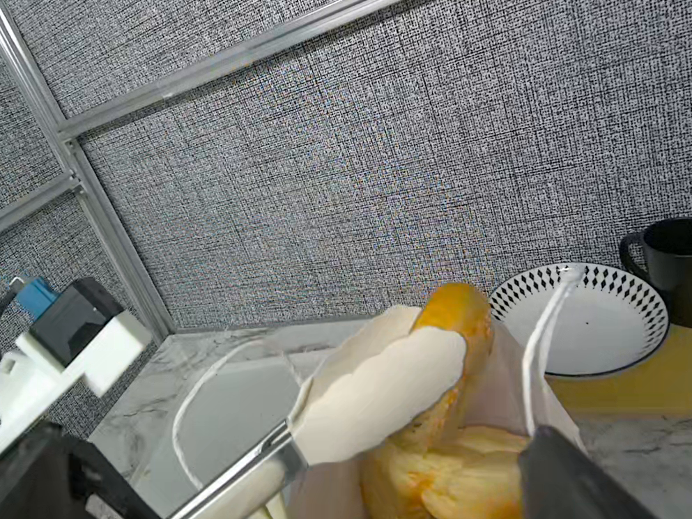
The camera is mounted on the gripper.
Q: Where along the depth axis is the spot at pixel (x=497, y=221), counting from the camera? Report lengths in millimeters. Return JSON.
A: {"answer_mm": 753}
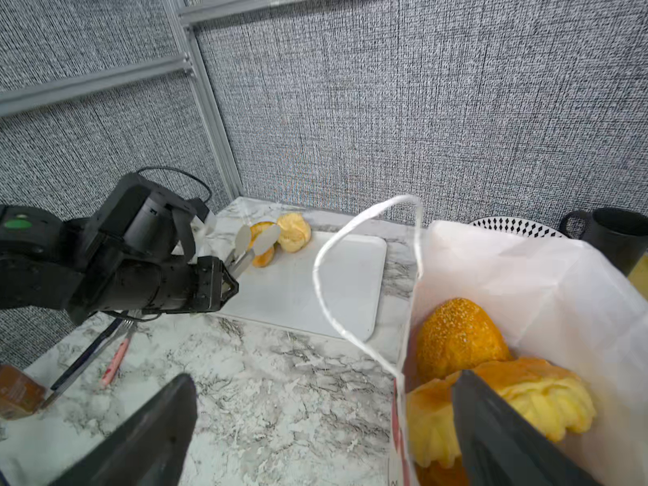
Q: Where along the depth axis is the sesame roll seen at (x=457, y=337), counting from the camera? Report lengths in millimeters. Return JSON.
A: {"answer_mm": 269}
